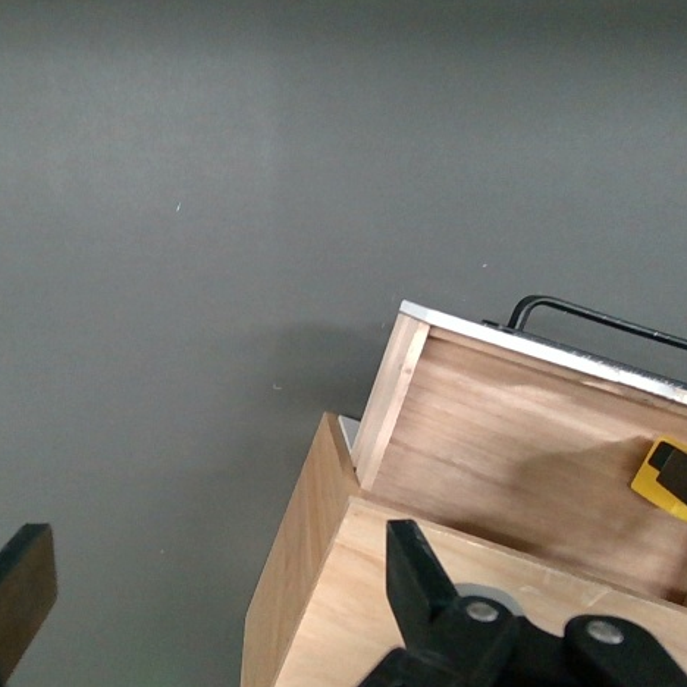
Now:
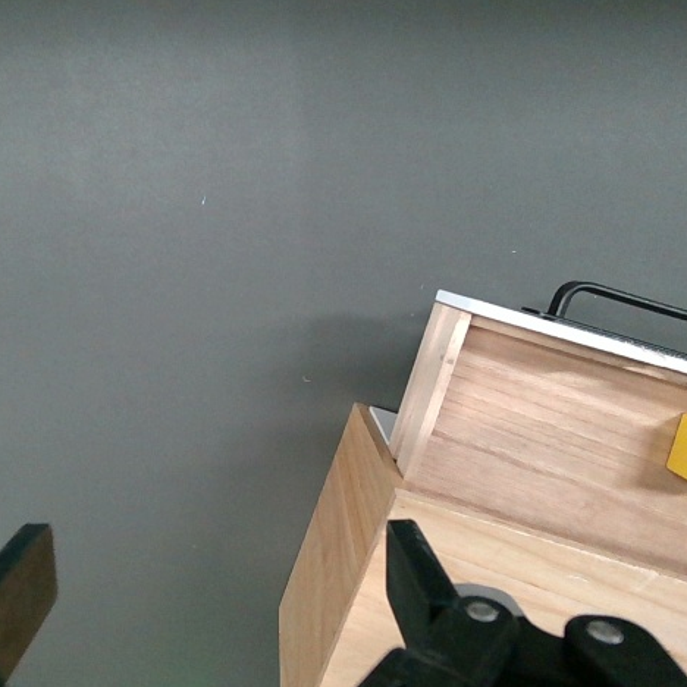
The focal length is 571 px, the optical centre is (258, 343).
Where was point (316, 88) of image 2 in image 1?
[291, 100]
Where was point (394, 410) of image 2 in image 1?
[358, 419]
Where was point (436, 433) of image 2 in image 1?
[397, 443]
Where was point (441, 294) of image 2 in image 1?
[404, 304]
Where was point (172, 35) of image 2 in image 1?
[151, 44]
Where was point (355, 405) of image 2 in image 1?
[325, 414]
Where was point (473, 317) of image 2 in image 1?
[431, 328]
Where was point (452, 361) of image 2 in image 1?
[410, 371]
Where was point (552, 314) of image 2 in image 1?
[511, 328]
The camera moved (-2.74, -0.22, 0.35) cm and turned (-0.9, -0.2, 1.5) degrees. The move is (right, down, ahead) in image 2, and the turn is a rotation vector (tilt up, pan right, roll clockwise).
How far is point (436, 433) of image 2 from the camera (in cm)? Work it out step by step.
In image 1: (397, 443)
Lens distortion: small
Without the rotation = (397, 443) rotated by (0.9, 0.2, -1.5) degrees = (401, 430)
Shift in x = 401 - 436 = -35 px
Pixels from centre = 401 - 258 = 143 px
Depth = (focal length × move right - pixels from centre × move ahead) / shift = (571 × (-2.74) - 143 × 0.35) / (-35) = (-1564.54 - 50.05) / (-35) = -1614.59 / (-35) = 46.1 cm
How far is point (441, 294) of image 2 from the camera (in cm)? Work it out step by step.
In image 1: (404, 304)
Lens distortion: small
Without the rotation = (404, 304) rotated by (0.9, 0.2, -1.5) degrees = (405, 291)
Shift in x = 405 - 441 = -36 px
Pixels from centre = 405 - 258 = 147 px
Depth = (focal length × move right - pixels from centre × move ahead) / shift = (571 × (-2.74) - 147 × 0.35) / (-36) = (-1564.54 - 51.45) / (-36) = -1615.99 / (-36) = 44.9 cm
